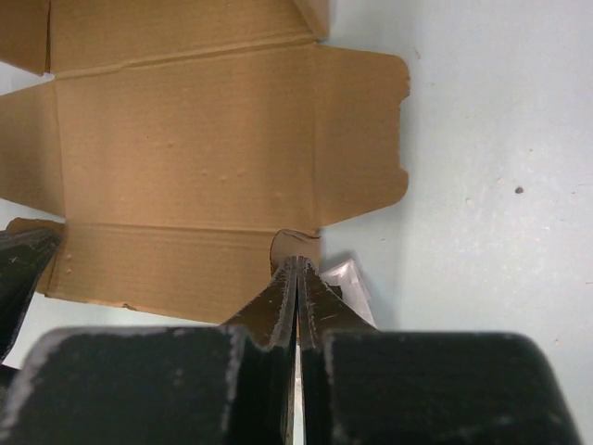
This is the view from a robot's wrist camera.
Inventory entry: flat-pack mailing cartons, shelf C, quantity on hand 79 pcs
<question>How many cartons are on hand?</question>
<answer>79 pcs</answer>
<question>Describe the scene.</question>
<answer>An unfolded piece of brown cardboard lies on a pale surface, with a clear or whitish item partly hidden near its lower edge. Dark gripper fingers reach in from the bottom of the view, and another dark object shows at the left edge.</answer>
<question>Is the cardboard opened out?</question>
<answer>Yes, it's unfolded.</answer>
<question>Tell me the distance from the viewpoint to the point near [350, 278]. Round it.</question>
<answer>approx. 0.18 m</answer>
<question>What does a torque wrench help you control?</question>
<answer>It helps you tighten a bolt or nut to a set amount of torque.</answer>
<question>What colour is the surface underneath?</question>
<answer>The surface is a pale whitish grey.</answer>
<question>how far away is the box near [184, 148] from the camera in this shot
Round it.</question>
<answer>approx. 0.20 m</answer>
